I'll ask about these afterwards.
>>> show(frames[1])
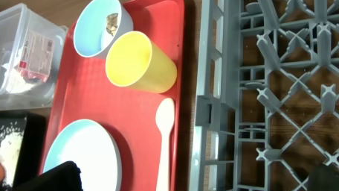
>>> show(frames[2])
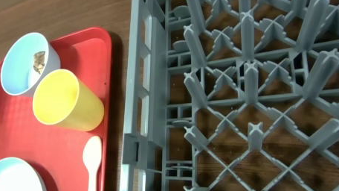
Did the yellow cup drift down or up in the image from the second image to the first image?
up
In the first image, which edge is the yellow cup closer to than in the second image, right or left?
right
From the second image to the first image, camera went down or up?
down
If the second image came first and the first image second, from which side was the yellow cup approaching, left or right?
left
